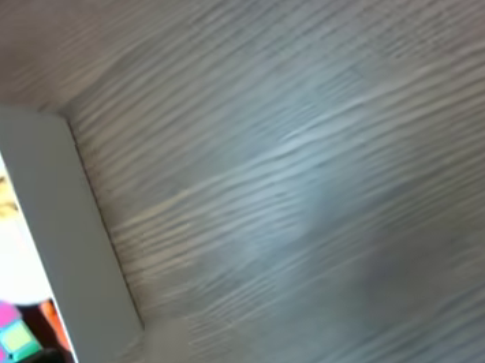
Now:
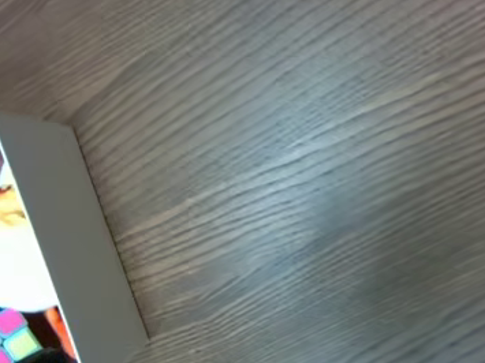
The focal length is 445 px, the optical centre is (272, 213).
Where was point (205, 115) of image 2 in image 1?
[200, 106]
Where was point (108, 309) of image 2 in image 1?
[103, 301]
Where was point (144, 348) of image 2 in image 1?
[139, 340]
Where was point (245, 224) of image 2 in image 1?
[240, 216]
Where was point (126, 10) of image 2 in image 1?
out of view
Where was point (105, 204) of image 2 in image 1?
[100, 196]
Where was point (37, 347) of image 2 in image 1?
[32, 341]
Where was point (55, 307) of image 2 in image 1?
[49, 300]
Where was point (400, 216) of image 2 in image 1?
[396, 207]
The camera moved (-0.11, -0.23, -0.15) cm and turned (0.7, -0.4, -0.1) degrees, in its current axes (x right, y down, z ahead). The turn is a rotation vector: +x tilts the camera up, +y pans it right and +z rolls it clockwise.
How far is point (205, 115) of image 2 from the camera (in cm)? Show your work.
Match in image 1: (200, 106)
Lens distortion: small
Without the rotation = (200, 106) rotated by (-0.7, 0.4, 0.1) degrees = (204, 112)
Disparity in y = 112 − 115 = -3 px, too small to triangulate
Depth by eye ≈ 35.0 cm
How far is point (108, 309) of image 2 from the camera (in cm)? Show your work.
Match in image 1: (103, 301)
Lens distortion: small
Without the rotation = (103, 301) rotated by (-0.7, 0.4, 0.1) degrees = (106, 306)
Disparity in y = 306 − 309 = -3 px, too small to triangulate
Depth by eye ≈ 32.5 cm
